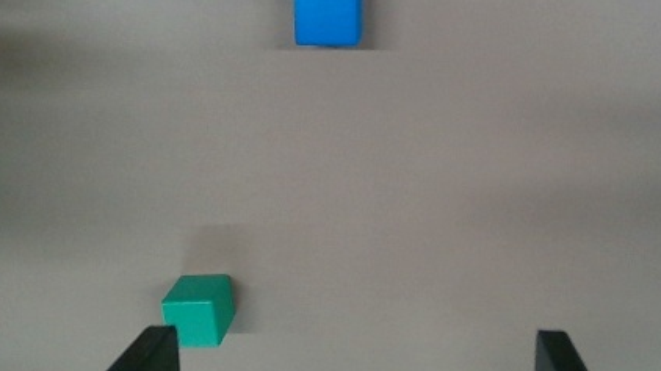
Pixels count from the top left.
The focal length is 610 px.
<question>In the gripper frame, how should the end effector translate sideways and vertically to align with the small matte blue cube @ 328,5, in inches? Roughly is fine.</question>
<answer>To center the small matte blue cube @ 328,5 on the tool axis, the gripper moves 2 inches to the left and 5 inches up.</answer>
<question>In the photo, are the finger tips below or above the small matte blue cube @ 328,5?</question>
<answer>The finger tips appear below the small matte blue cube @ 328,5 in the photo.</answer>
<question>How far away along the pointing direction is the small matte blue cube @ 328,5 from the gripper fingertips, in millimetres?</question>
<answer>Counting only the direction the gripper points, the small matte blue cube @ 328,5 is ahead of the jaw tips by 332 millimetres.</answer>
